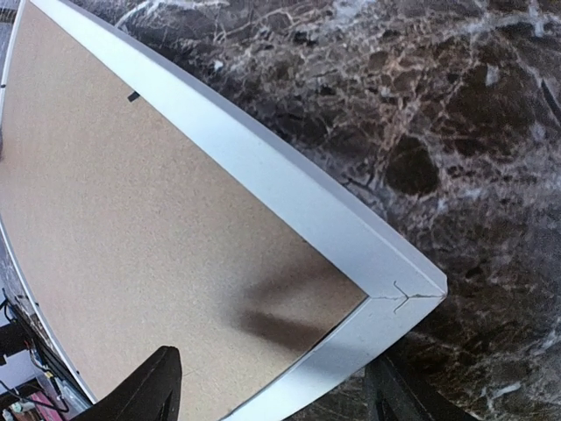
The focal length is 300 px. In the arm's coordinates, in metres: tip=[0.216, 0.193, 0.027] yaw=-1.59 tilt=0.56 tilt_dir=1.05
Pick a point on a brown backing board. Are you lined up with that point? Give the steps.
Brown backing board: at (145, 250)
Going straight down, the gripper lands at: (287, 347)
Error right in the picture ≈ -0.076 m
Error up in the picture ≈ 0.026 m
Picture right, in the arm's axes = (cos(yaw), sin(yaw)) = (cos(-1.59), sin(-1.59)) = (-0.019, -1.000)
Picture up, in the arm's axes = (-sin(yaw), cos(yaw)) = (1.000, -0.019)
Move = error right * picture right + error up * picture up = -0.076 * (-0.019, -1.000) + 0.026 * (1.000, -0.019) = (0.027, 0.076) m
Goal = tip + move = (0.216, 0.193) + (0.027, 0.076) = (0.243, 0.269) m
Distance to move = sqrt(0.027^2 + 0.076^2) = 0.081 m
Lined up (within 0.02 m)? 0.081 >= 0.02, so no
